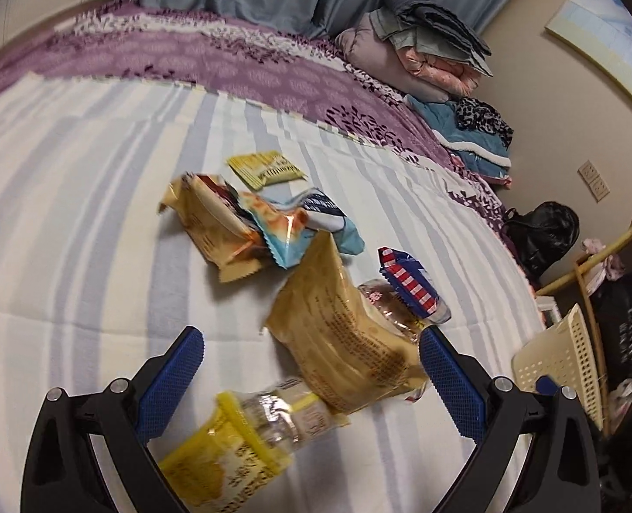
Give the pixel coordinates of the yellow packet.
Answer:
(229,456)

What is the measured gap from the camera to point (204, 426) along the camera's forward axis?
0.12 metres

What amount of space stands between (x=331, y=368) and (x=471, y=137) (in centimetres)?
122.1

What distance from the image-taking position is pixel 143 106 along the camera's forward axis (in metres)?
0.32

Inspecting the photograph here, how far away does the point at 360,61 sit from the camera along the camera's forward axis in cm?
95.9

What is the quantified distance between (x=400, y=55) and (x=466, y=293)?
1.11 metres

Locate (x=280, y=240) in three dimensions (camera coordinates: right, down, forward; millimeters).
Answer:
(-22, -10, 165)

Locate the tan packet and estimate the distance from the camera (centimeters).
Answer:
[347, 339], 12.7 centimeters

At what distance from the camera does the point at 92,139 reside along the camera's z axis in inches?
7.68

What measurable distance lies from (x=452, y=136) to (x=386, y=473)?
47.44 inches

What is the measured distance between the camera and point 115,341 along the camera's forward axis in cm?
12.1

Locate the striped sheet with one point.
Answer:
(72,230)

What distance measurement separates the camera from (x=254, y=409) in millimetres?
125

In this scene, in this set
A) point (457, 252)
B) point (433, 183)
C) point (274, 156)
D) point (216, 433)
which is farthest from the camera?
point (433, 183)

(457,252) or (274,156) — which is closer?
(274,156)

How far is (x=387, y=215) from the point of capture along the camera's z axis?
1.068ft

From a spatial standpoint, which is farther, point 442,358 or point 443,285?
point 443,285

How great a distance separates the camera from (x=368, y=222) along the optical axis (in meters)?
0.30

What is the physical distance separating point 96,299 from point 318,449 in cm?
17.1

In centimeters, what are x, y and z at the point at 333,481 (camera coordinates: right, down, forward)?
(1.2, 14.6, 12.9)
